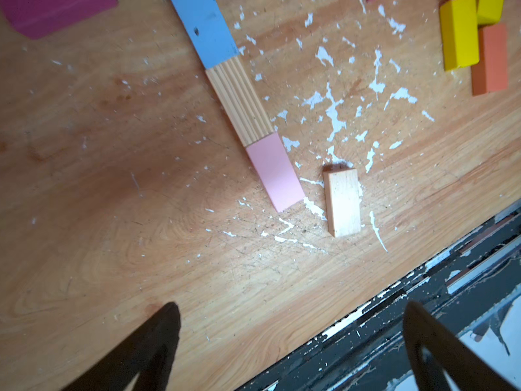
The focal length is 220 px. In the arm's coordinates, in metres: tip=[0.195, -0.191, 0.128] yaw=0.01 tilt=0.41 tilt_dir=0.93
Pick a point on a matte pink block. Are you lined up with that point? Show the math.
Matte pink block: pixel (266, 152)
Where the gripper would land: (259, 228)
Error right in the picture ~ 0.005 m
Error up in the picture ~ 0.065 m
Picture right, in the arm's axes = (cos(yaw), sin(yaw)) = (cos(0.01), sin(0.01)) = (1.000, 0.010)
Picture up, in the arm's axes = (-sin(yaw), cos(yaw)) = (-0.010, 1.000)
Move = error right * picture right + error up * picture up = 0.005 * (1.000, 0.010) + 0.065 * (-0.010, 1.000) = (0.004, 0.065) m
Goal = tip + move = (0.195, -0.191) + (0.004, 0.065) = (0.199, -0.126) m
Length of the move = sqrt(0.004**2 + 0.065**2) = 0.065 m
Lined up (within 0.02 m)? 0.065 >= 0.02, so no
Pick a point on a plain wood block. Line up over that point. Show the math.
Plain wood block: pixel (342, 212)
Where the gripper would land: (259, 228)
Error right in the picture ~ 0.076 m
Error up in the picture ~ 0.013 m
Picture right, in the arm's axes = (cos(yaw), sin(yaw)) = (cos(0.01), sin(0.01)) = (1.000, 0.010)
Picture up, in the arm's axes = (-sin(yaw), cos(yaw)) = (-0.010, 1.000)
Move = error right * picture right + error up * picture up = 0.076 * (1.000, 0.010) + 0.013 * (-0.010, 1.000) = (0.076, 0.014) m
Goal = tip + move = (0.195, -0.191) + (0.076, 0.014) = (0.271, -0.177) m
Length of the move = sqrt(0.076**2 + 0.014**2) = 0.077 m
Lined up before moving (within 0.02 m)? 0.077 >= 0.02, so no
